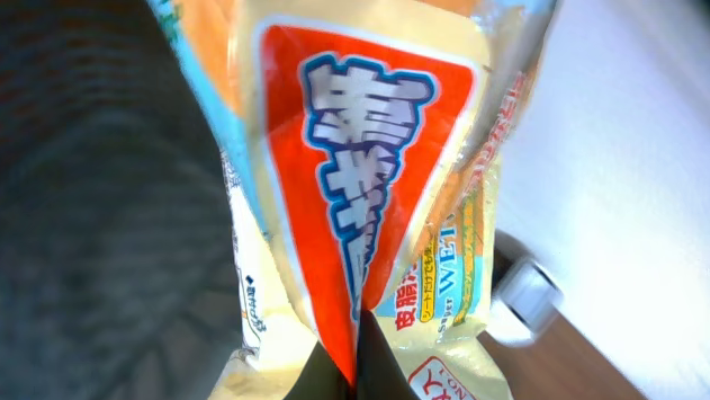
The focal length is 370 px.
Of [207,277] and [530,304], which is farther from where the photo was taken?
[530,304]

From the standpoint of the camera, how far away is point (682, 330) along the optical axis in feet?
1.843

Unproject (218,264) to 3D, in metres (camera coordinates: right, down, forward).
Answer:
(-0.160, 0.075, 0.429)

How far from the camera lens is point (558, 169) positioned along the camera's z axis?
48.4 centimetres

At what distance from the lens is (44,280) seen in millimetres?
359

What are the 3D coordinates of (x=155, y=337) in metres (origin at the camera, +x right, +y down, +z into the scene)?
(-0.212, 0.146, 0.386)

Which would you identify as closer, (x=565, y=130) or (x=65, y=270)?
(x=65, y=270)

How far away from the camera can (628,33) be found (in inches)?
15.07

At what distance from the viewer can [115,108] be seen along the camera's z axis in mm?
412

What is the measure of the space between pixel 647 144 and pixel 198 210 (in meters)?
0.527

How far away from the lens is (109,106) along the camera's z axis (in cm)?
40.8

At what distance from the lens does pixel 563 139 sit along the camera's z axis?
0.447 metres

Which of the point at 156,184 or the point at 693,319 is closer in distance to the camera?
the point at 156,184

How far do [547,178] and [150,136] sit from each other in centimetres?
51.8

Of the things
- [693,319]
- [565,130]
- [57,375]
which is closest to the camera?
[57,375]

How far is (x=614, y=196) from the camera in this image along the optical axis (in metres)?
0.463

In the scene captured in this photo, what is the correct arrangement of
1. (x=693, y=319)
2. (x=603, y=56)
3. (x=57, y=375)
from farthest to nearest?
(x=693, y=319), (x=603, y=56), (x=57, y=375)

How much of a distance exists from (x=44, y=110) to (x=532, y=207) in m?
0.624

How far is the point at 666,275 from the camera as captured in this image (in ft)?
1.653

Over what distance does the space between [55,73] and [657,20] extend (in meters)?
0.608

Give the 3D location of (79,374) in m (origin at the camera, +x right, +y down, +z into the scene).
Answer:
(-0.270, 0.171, 0.354)

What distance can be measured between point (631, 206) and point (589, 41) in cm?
21.7

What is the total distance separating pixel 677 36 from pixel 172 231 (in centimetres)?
58.1
